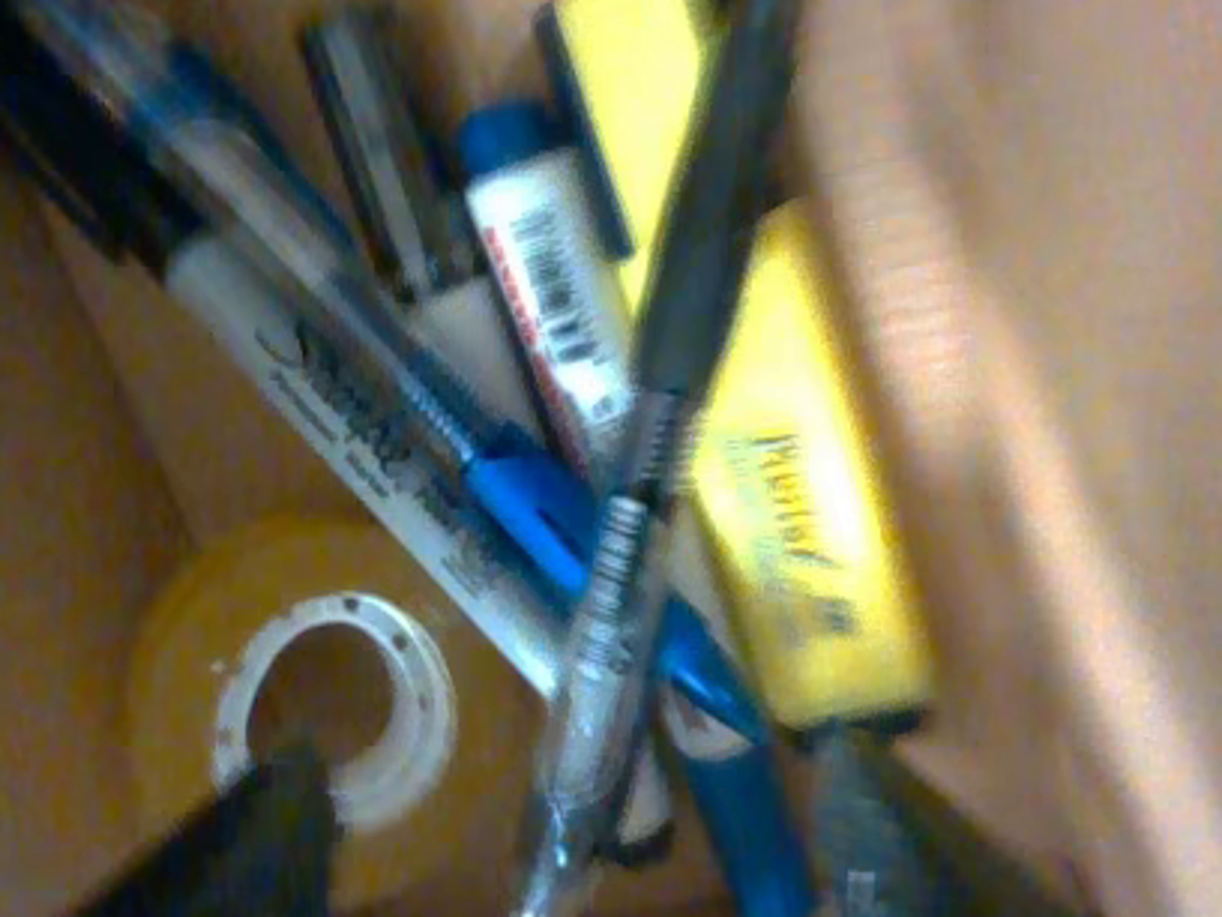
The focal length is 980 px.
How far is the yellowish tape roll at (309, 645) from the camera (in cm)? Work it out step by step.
Actual size: about 5.6 cm
Edge pixels: (174, 578), (434, 864)
Size in the image = sqrt((434 - 174)^2 + (864 - 578)^2) = 387 px
Distance = focal length * actual size / size in the image = 980 * 5.6 / 387 = 14.2 cm
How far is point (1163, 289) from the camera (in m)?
0.132
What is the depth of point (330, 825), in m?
0.089
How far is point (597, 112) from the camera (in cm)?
12.2
